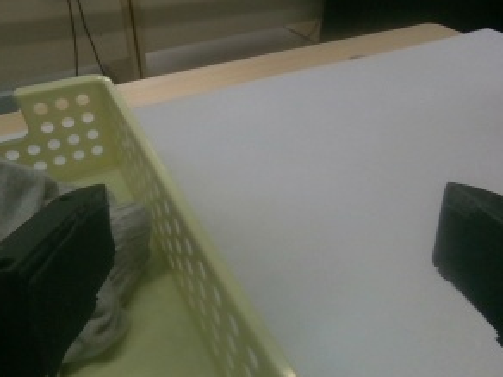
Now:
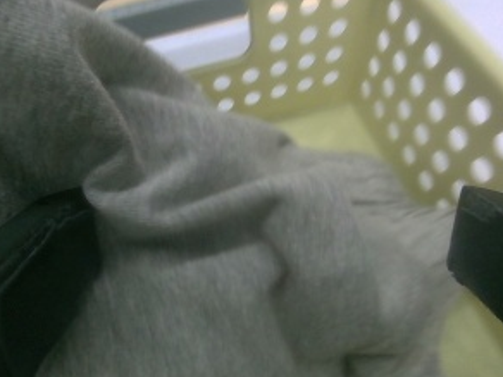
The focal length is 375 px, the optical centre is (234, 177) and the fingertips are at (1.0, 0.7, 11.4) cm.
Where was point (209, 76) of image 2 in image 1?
[1, 150]
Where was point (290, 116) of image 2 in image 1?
[77, 177]
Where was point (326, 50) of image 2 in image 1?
[85, 132]
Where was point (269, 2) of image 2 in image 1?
[32, 103]
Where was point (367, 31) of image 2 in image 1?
[110, 120]
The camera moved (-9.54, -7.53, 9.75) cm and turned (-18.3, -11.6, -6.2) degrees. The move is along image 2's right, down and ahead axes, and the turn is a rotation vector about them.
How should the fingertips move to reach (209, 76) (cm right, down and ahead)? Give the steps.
In image 1: (1, 150)
Lens distortion: small
With the camera's turn undone = (1, 150) rotated by (18.3, 11.6, 6.2) degrees = (92, 10)
Disparity in x = 92 - 209 = -117 px
Pixels from centre = 92 - 234 = -142 px
Depth = (focal length · move right - pixels from centre · move ahead) / disparity = (375 · (-9.54) - (-142) · 9.75) / (-117) = (-3577.5 - (-1384.5)) / (-117) = -2193 / (-117) = 18.7 cm
Right of the camera = (x - centre x) · depth / focal length = (209 - 234) · 18.7 / 375 = -1.2 cm
Down from the camera = (y - centre y) · depth / focal length = (76 - 177) · 18.7 / 375 = -5.0 cm
Offset = (right, down, depth) - fingertips = (-1.2, -5.0, 18.7) - (1.0, 0.7, 11.4) = (-2.2, -5.7, 7.3) cm
Would the fingertips close on that exact spot? no
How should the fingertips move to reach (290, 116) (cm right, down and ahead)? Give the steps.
In image 1: (77, 177)
Lens distortion: small
With the camera's turn undone = (77, 177) rotated by (18.3, 11.6, 6.2) degrees = (162, 43)
Disparity in x = 162 - 290 = -128 px
Pixels from centre = 162 - 234 = -72 px
Depth = (focal length · move right - pixels from centre · move ahead) / disparity = (375 · (-9.54) - (-72) · 9.75) / (-128) = (-3577.5 - (-702)) / (-128) = -2875.5 / (-128) = 22.5 cm
Right of the camera = (x - centre x) · depth / focal length = (290 - 234) · 22.5 / 375 = 3.4 cm
Down from the camera = (y - centre y) · depth / focal length = (116 - 177) · 22.5 / 375 = -3.7 cm
Offset = (right, down, depth) - fingertips = (3.4, -3.7, 22.5) - (1.0, 0.7, 11.4) = (2.4, -4.4, 11.1) cm
Would the fingertips close on that exact spot? no
